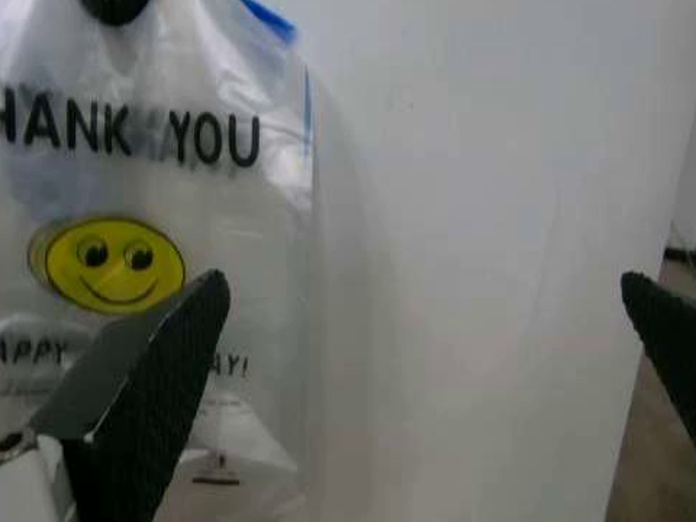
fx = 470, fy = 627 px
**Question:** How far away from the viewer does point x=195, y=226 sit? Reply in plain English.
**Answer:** Somewhere near 37.9 cm.

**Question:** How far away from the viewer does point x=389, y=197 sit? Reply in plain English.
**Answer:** Somewhere near 40.7 cm.

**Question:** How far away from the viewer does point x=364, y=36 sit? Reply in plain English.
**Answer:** Somewhere near 38.5 cm.

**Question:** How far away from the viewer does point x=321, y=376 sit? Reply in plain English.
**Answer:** Somewhere near 42.9 cm.

